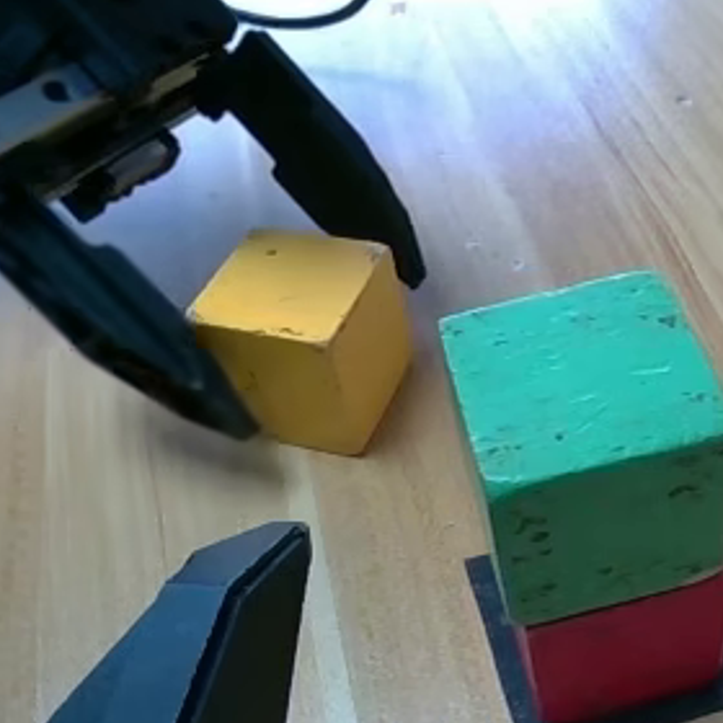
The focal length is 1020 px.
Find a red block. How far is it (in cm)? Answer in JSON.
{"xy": [597, 662], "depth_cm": 19.2}
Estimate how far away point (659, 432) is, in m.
0.15
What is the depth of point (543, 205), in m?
0.32
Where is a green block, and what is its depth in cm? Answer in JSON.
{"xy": [592, 404], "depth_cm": 15.7}
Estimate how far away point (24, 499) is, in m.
0.26
